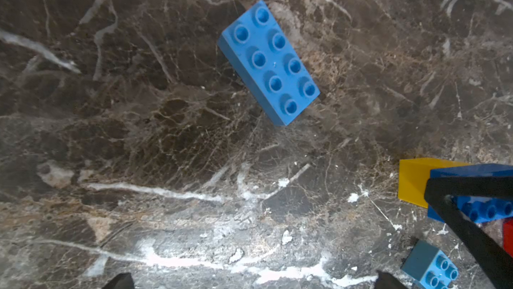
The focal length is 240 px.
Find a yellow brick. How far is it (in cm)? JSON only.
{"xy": [414, 168], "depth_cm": 19.1}
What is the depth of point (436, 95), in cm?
21.0
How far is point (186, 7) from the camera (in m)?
0.14
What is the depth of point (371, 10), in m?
0.18
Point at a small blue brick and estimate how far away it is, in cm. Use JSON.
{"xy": [429, 266], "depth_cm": 20.2}
